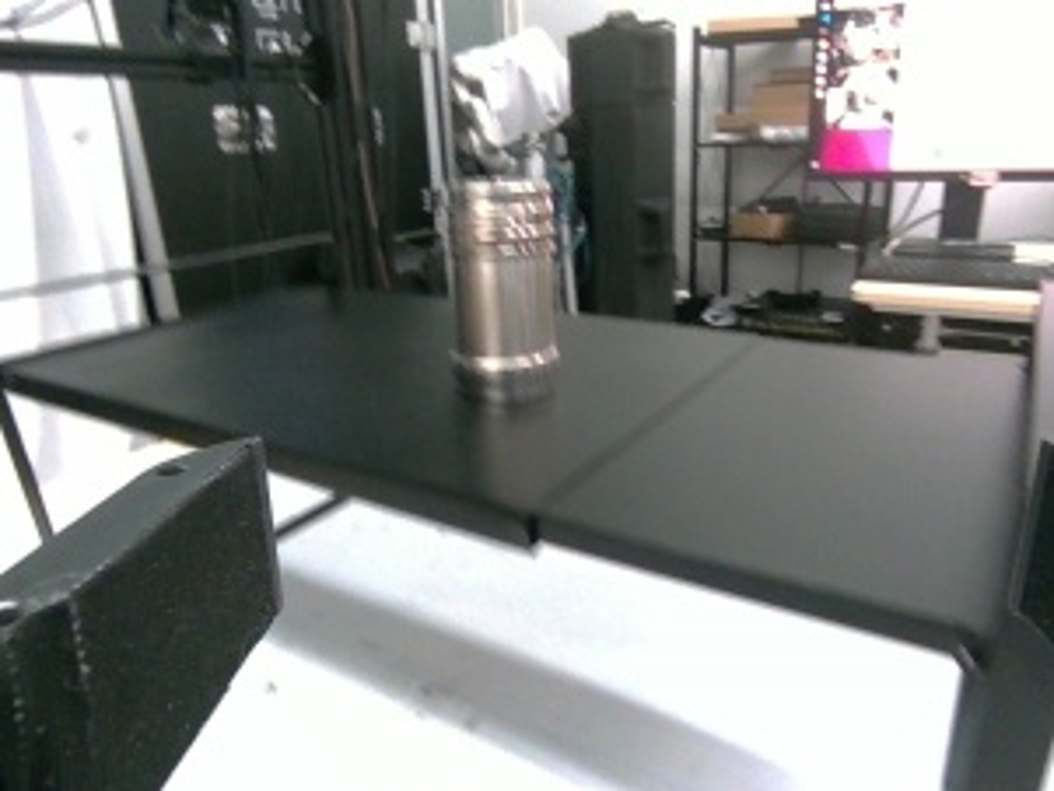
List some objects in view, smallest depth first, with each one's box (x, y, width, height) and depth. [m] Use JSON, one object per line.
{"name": "metallic cylindrical canister", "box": [452, 178, 108, 228], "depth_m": 0.267}
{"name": "black cabinet", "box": [567, 14, 109, 308], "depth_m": 2.339}
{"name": "cardboard box", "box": [746, 102, 63, 28], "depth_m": 2.789}
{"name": "metal shelving unit", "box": [686, 28, 126, 266], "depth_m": 2.829}
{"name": "cardboard box", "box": [770, 66, 42, 18], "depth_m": 2.872}
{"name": "cardboard box", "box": [749, 80, 63, 28], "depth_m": 2.872}
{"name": "cardboard box", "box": [728, 206, 67, 36], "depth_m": 2.930}
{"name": "cardboard box", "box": [714, 112, 42, 24], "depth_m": 2.979}

